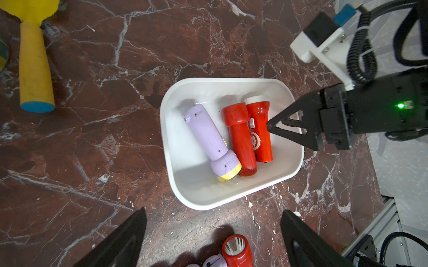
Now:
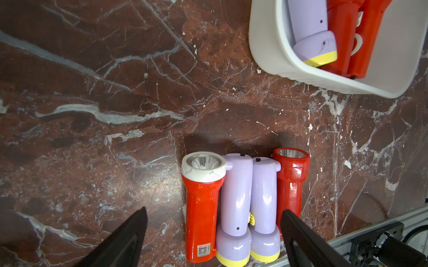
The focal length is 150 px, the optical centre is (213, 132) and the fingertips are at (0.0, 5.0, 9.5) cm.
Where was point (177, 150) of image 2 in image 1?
out of view
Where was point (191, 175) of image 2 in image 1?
out of view
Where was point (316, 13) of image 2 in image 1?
[213, 146]
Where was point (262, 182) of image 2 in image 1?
out of view
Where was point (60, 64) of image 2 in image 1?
out of view
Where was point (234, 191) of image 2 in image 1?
out of view
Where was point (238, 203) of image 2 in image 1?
out of view
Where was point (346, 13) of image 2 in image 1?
[239, 131]
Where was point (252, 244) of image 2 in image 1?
out of view
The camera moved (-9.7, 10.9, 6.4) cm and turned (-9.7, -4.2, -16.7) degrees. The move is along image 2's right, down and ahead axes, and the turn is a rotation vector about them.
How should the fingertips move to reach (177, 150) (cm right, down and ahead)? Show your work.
Same point in image 1: out of view, so can't triangulate
Depth by eye ~ 17.6 cm
Right of the camera ~ -4.1 cm
Down from the camera ~ 2.0 cm
From the fingertips = (right, down, depth) - fingertips = (-4.1, 2.0, 17.6) - (0.0, 5.0, 9.5) = (-4.1, -3.0, 8.1) cm
Would the fingertips close on that exact spot? no
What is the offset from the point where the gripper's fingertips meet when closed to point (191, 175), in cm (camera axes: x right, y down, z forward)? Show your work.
Same point in image 1: out of view, so can't triangulate
Depth by eye ~ 14.4 cm
Right of the camera ~ -2.1 cm
Down from the camera ~ 3.8 cm
From the fingertips = (right, down, depth) - fingertips = (-2.1, 3.8, 14.4) - (0.0, 5.0, 9.5) = (-2.1, -1.2, 4.9) cm
Would the fingertips close on that exact spot? no
